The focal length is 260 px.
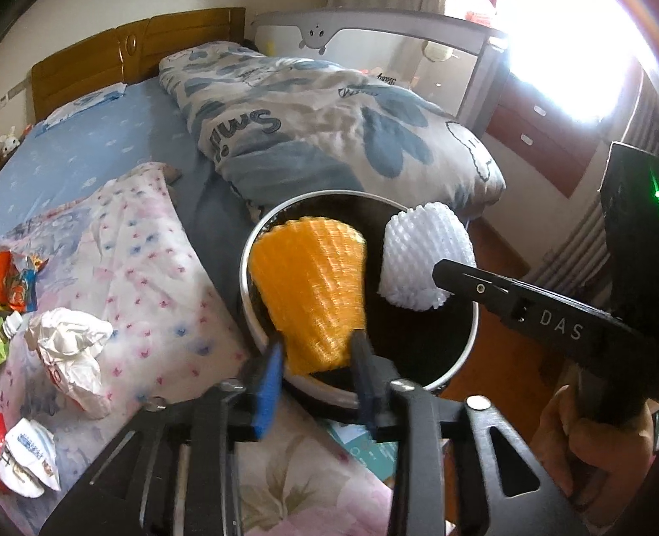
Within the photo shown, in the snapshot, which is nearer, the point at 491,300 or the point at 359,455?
the point at 491,300

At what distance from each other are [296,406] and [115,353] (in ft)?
0.450

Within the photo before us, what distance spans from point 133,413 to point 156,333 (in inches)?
2.45

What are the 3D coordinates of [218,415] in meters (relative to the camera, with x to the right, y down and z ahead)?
(-0.031, 0.042, 0.060)

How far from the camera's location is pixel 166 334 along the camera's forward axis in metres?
0.153

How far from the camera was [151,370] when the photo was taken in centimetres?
13.3

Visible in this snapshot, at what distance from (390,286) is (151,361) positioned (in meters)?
0.174

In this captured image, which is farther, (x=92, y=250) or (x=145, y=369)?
(x=92, y=250)

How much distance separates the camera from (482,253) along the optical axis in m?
1.265

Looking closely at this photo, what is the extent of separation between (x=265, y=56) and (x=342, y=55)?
687mm

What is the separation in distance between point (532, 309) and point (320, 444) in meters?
0.136

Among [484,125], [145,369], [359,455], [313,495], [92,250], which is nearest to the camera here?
[313,495]

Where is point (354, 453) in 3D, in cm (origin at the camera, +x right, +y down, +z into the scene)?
(3.9, 26.6, 30.3)

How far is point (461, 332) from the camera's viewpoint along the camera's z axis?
0.194m

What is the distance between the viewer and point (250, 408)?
0.229 ft

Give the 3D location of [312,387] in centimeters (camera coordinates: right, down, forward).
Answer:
(-1.0, 7.1, 14.4)

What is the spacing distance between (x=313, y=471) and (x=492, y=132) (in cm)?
160.3

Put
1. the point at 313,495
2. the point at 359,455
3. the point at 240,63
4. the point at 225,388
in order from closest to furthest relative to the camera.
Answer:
1. the point at 225,388
2. the point at 313,495
3. the point at 359,455
4. the point at 240,63

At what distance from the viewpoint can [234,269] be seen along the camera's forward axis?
28.4 cm

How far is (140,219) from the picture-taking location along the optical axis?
0.222 m

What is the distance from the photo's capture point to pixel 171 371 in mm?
137

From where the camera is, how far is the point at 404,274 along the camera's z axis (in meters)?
0.165

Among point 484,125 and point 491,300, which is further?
point 484,125
